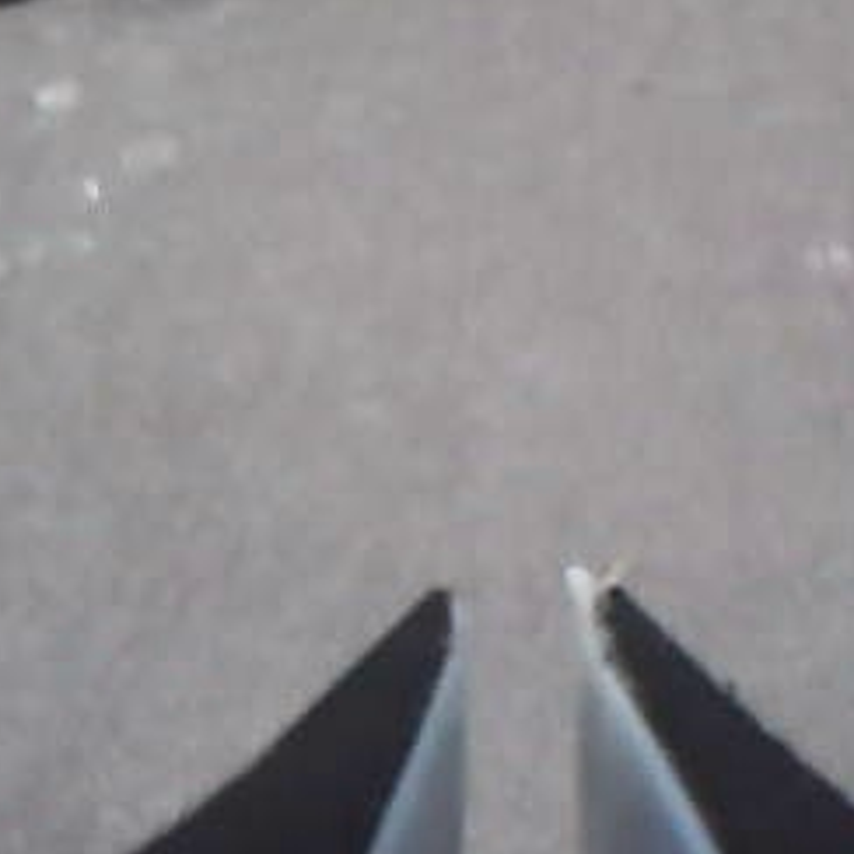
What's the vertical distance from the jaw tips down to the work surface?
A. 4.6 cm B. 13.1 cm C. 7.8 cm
B.
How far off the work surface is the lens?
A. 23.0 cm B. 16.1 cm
A.
